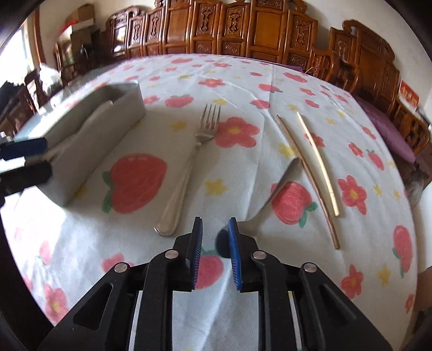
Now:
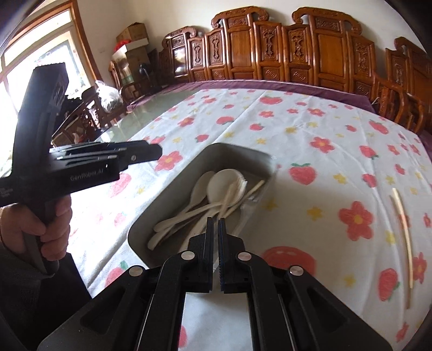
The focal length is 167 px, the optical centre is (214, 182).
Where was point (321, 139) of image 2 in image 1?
[214, 79]
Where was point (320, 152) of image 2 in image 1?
[206, 87]
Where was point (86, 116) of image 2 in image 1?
[27, 100]
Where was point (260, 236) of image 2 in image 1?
[118, 148]
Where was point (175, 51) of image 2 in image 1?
[117, 31]
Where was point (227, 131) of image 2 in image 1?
hidden
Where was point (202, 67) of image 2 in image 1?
[139, 44]
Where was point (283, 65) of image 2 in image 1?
[216, 39]
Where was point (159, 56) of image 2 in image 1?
[101, 36]
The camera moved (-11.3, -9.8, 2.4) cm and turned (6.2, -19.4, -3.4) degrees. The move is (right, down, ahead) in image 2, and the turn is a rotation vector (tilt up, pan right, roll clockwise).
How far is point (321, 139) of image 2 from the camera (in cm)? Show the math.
In image 1: (214, 79)
Lens distortion: too large to triangulate
Depth by eye: about 30.6 cm
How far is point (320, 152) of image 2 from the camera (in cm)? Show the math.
In image 1: (206, 87)
Lens distortion: too large to triangulate
Depth by eye: about 28.0 cm
